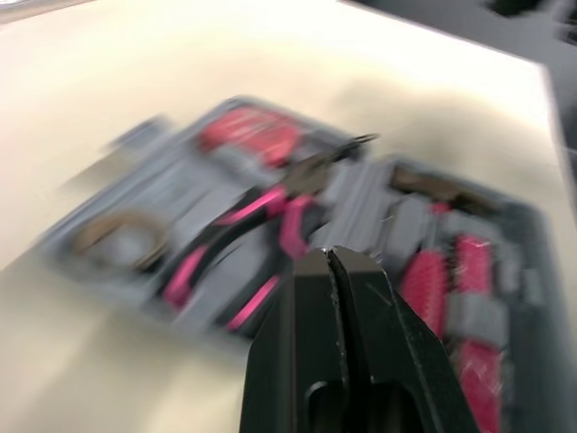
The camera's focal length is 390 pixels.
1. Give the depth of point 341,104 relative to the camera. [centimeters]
~35.7 centimeters
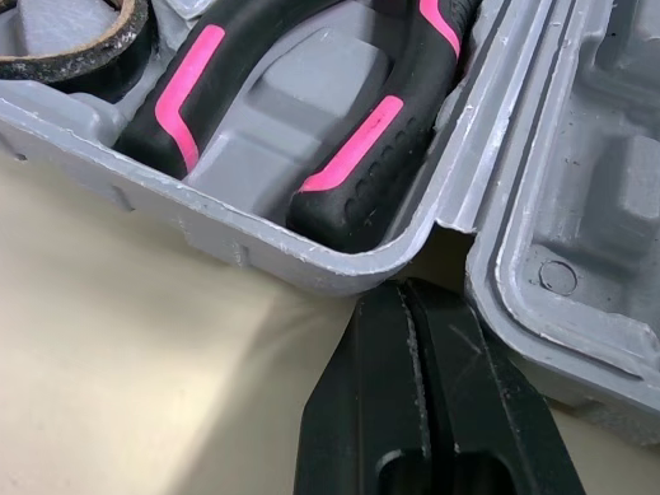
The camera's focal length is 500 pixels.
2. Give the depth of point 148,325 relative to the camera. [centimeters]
~9.6 centimeters
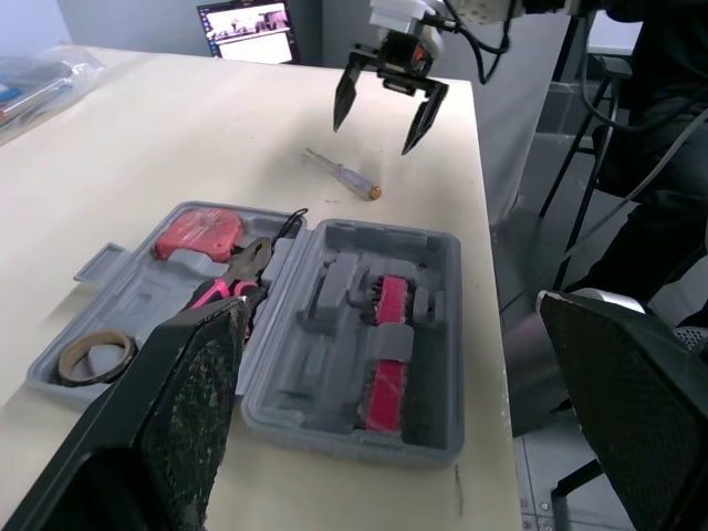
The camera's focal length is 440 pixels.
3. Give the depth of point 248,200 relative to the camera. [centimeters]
~39.8 centimeters
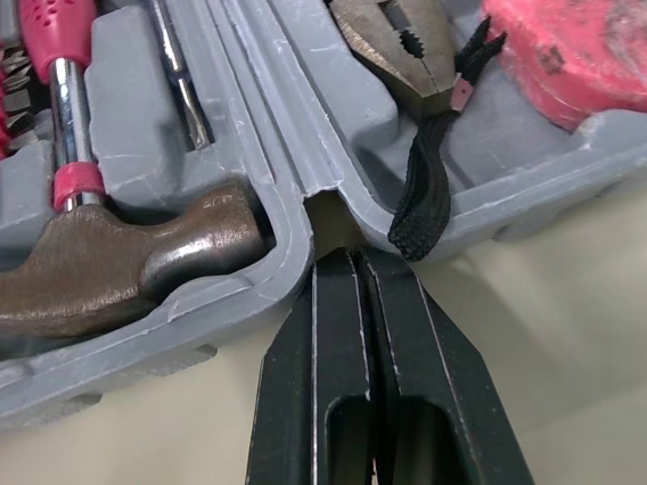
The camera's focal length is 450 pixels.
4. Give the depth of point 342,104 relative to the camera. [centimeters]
~10.3 centimeters
